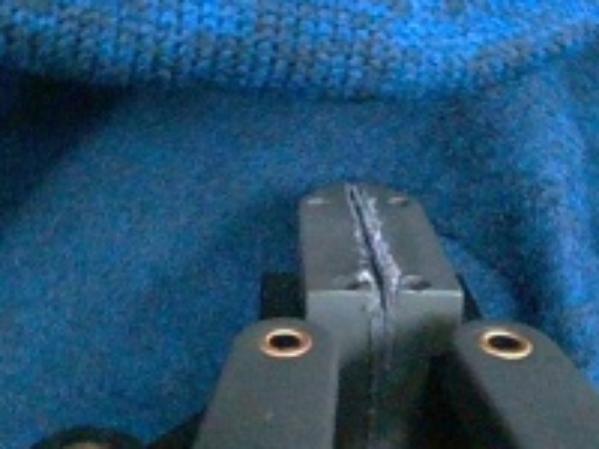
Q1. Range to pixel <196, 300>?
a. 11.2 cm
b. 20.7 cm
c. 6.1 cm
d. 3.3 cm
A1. a.

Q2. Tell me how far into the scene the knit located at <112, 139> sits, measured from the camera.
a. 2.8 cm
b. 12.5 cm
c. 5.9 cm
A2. b.

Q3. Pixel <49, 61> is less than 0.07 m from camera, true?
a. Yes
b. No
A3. b.

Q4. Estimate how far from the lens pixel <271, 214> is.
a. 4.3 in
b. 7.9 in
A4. a.

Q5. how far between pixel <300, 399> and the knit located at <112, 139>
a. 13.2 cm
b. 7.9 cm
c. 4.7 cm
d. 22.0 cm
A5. b.

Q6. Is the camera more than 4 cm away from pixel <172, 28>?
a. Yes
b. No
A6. a.

